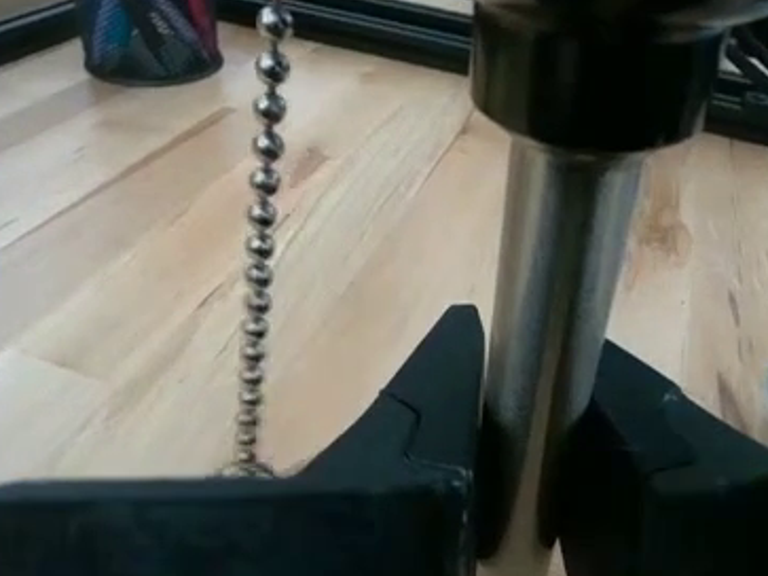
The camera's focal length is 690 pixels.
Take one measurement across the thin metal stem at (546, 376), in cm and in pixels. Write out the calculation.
Actual size ≈ 1.2 cm
Endpoints: (485, 368), (594, 383)
Size in pixels = √((594 − 485)² + (383 − 368)²) = 110 px
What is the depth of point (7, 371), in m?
0.223
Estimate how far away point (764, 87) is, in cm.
40.6
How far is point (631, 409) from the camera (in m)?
0.071
